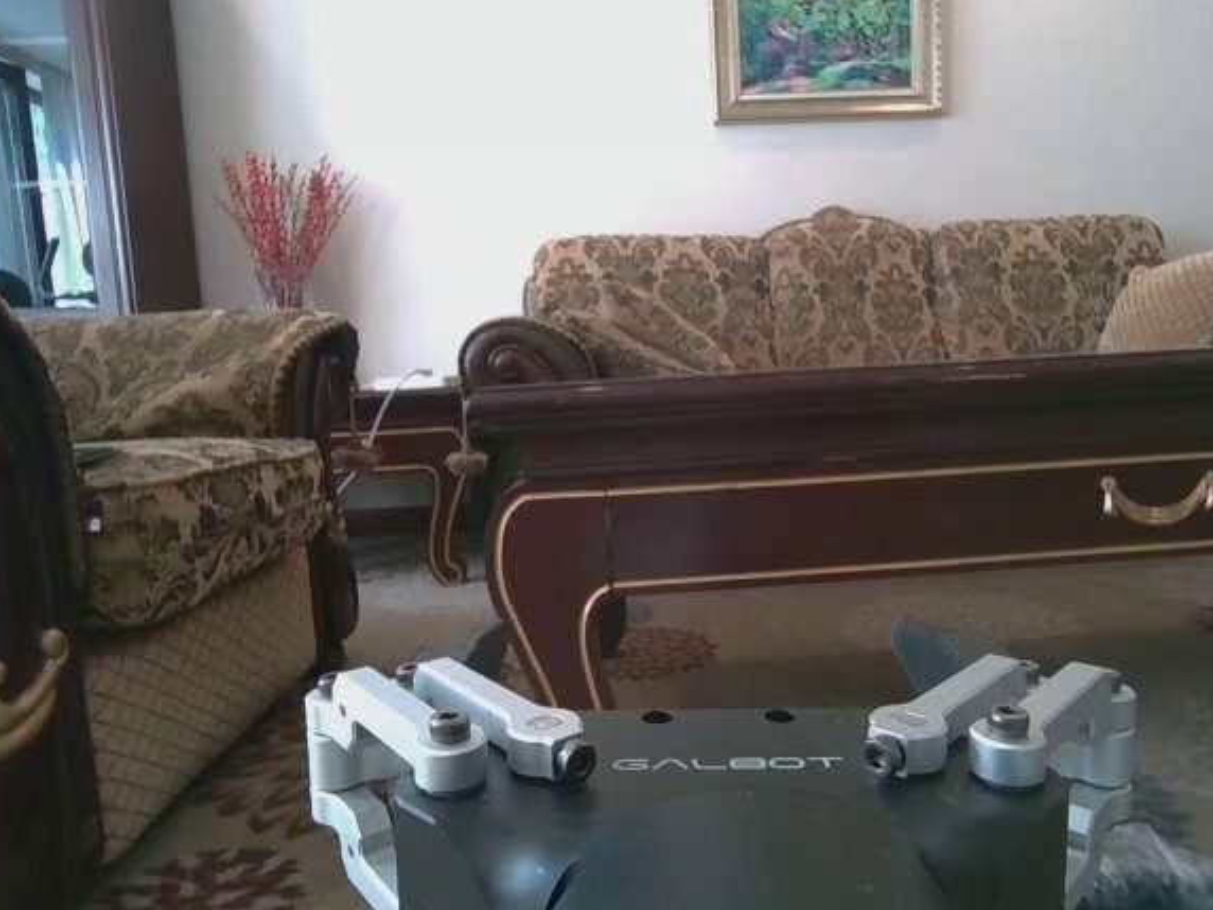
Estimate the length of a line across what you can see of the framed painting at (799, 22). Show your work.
Real span ≈ 77.6 cm
Edges: (714, 24), (941, 21)
Span in the image = √((941 - 714)² + (24 - 21)²) = 227 px
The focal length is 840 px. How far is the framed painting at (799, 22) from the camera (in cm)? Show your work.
Distance = focal length × real span / span in the image = 840 × 77.6 / 227 = 287.2 cm
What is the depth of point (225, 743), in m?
1.102
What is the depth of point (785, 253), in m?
2.634
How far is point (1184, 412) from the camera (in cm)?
82.0
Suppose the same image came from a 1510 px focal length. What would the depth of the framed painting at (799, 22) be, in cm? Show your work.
Distance = focal length × real span / span in the image = 1510 × 77.6 / 227 = 516.2 cm
